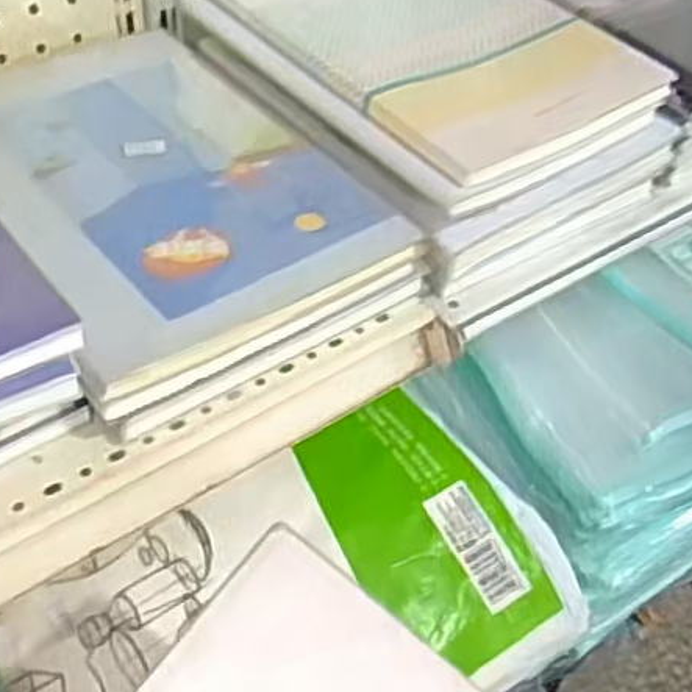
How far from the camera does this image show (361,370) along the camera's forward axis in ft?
1.576

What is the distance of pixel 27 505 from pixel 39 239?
0.130 meters

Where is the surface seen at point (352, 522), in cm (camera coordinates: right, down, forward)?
(0.4, 11.2, 60.3)

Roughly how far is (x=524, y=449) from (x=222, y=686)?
0.373m

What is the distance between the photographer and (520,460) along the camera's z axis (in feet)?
2.282

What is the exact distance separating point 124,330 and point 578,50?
0.485 metres

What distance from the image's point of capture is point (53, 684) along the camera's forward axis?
0.523m

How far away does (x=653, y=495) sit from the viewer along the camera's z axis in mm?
667

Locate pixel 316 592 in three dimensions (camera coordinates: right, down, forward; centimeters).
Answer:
(-1.3, 10.7, 41.2)

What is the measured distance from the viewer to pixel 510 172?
0.518 meters

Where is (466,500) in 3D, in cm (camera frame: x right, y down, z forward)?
(7.9, 10.2, 62.5)

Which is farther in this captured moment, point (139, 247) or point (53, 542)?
point (139, 247)

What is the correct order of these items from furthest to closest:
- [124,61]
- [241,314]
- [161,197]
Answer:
[124,61], [161,197], [241,314]

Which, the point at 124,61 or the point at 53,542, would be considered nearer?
the point at 53,542

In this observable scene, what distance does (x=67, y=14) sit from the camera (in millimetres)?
596

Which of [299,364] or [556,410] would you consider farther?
[556,410]

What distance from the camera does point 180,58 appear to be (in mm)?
584

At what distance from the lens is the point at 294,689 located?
384mm

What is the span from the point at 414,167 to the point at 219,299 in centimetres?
14.1

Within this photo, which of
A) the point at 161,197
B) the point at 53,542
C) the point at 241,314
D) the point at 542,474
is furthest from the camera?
the point at 542,474

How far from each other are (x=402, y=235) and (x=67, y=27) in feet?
0.895

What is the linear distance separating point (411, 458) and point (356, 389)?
0.166m

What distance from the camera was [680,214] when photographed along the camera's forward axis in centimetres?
64.9
